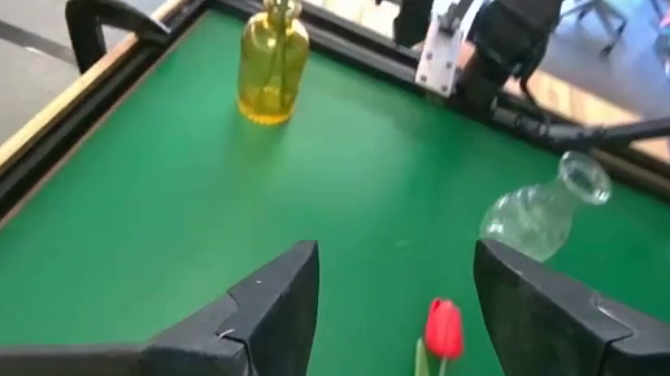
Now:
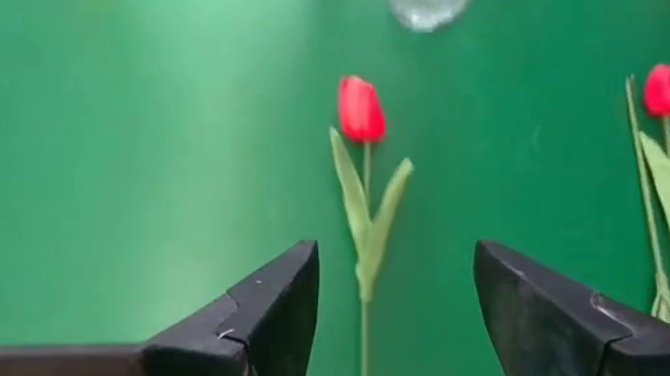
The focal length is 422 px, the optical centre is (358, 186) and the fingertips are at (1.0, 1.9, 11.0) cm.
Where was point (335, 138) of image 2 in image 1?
[420, 349]
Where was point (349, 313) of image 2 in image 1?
out of view
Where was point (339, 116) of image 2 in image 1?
[426, 332]
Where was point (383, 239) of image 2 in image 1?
out of view
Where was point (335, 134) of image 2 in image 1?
[421, 346]
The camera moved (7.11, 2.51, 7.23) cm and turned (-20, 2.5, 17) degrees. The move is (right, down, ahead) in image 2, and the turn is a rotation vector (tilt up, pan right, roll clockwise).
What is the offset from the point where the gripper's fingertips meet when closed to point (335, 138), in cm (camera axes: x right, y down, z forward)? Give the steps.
In image 1: (420, 349)
Lens distortion: small
Corrected for the turn = (420, 349) rotated by (20, -2.5, -17) degrees = (419, 175)
Parallax in x = 419 - 335 = 84 px
Pixels from centre = 419 - 358 = 61 px
Depth = (focal length * move right - pixels from centre * move ahead) / parallax = (422 * 7.11 - 61 * 7.23) / 84 = (3000.42 - 441.03) / 84 = 2559.39 / 84 = 30.5 cm
Right of the camera = (x - centre x) * depth / focal length = (335 - 358) * 30.5 / 422 = -1.7 cm
Down from the camera = (y - centre y) * depth / focal length = (138 - 186) * 30.5 / 422 = -3.5 cm
From the fingertips = (right, down, depth) - fingertips = (-1.7, -3.5, 30.5) - (1.0, 1.9, 11.0) = (-2.7, -5.4, 19.5) cm
If I closed now, would that point be between the fingertips? no
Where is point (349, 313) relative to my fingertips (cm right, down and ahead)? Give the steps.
In image 1: out of view, so can't triangulate
Depth ≈ 27.7 cm
Right of the camera = (x - centre x) * depth / focal length = (349 - 358) * 27.7 / 422 = -0.6 cm
Down from the camera = (y - centre y) * depth / focal length = (313 - 186) * 27.7 / 422 = 8.3 cm
From the fingertips = (right, down, depth) - fingertips = (-0.6, 8.3, 27.7) - (1.0, 1.9, 11.0) = (-1.6, 6.4, 16.7) cm
If I closed now, would that point be between the fingertips? no
